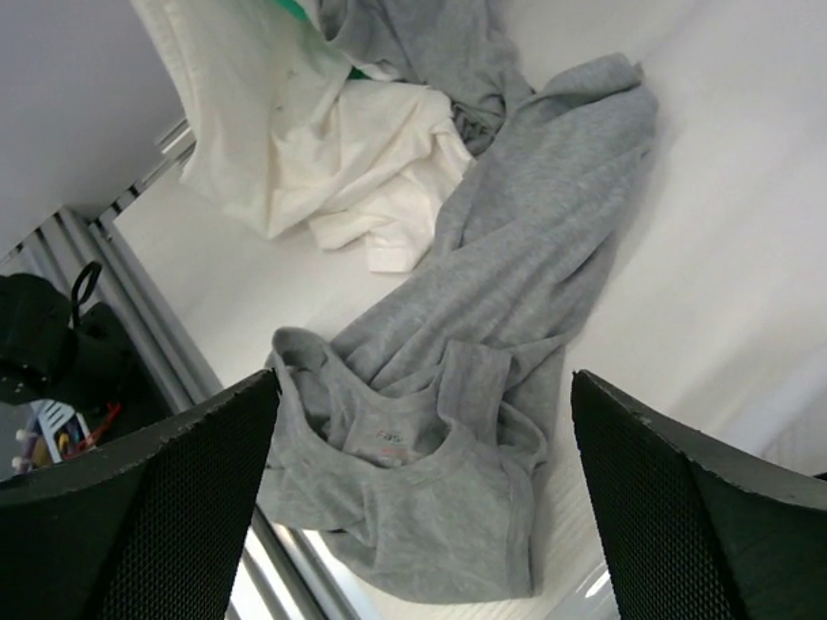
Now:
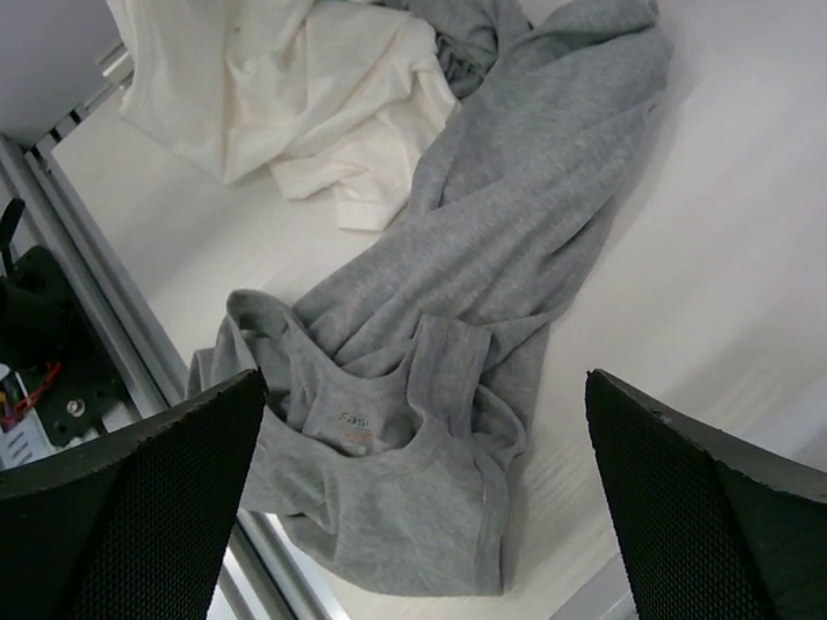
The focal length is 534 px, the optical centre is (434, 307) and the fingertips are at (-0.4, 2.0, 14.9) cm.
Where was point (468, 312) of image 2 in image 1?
[489, 337]
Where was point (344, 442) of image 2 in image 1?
[381, 457]
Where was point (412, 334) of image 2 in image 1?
[439, 360]
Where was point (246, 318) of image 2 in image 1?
[289, 354]
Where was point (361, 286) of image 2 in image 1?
[392, 321]
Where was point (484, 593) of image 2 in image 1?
[516, 595]
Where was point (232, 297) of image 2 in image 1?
[277, 335]
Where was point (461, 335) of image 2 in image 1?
[484, 357]
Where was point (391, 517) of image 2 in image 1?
[426, 525]
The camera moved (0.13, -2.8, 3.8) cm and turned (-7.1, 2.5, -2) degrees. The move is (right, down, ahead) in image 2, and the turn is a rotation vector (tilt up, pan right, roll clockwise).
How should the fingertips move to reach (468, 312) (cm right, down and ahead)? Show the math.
Match in image 1: (489, 337)
Lens distortion: small
With the camera's turn undone = (489, 337) rotated by (7.1, -2.5, 2) degrees = (466, 272)
Parallax in y = 272 - 312 = -40 px
Pixels from centre = 272 - 307 = -35 px
Depth = (focal length * move down - pixels from centre * move ahead) / parallax = (534 * (-2.8) - (-35) * 3.8) / (-40) = (-1495.2 - (-133)) / (-40) = -1362.2 / (-40) = 34.1 cm
Right of the camera = (x - centre x) * depth / focal length = (468 - 434) * 34.1 / 534 = 2.2 cm
Down from the camera = (y - centre y) * depth / focal length = (312 - 307) * 34.1 / 534 = 0.3 cm
Offset = (right, down, depth) - fingertips = (2.2, 0.3, 34.1) - (-0.4, 2.0, 14.9) = (2.6, -1.7, 19.2) cm
Between the fingers? no
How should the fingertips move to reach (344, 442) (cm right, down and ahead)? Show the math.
Match in image 1: (381, 457)
Lens distortion: small
With the camera's turn undone = (381, 457) rotated by (7.1, -2.5, 2) degrees = (355, 386)
Parallax in y = 386 - 442 = -56 px
Pixels from centre = 386 - 307 = 79 px
Depth = (focal length * move down - pixels from centre * move ahead) / parallax = (534 * (-2.8) - 79 * 3.8) / (-56) = (-1495.2 - 300.2) / (-56) = -1795.4 / (-56) = 32.1 cm
Right of the camera = (x - centre x) * depth / focal length = (344 - 434) * 32.1 / 534 = -5.4 cm
Down from the camera = (y - centre y) * depth / focal length = (442 - 307) * 32.1 / 534 = 8.1 cm
Offset = (right, down, depth) - fingertips = (-5.4, 8.1, 32.1) - (-0.4, 2.0, 14.9) = (-5.0, 6.1, 17.2) cm
Between the fingers? no
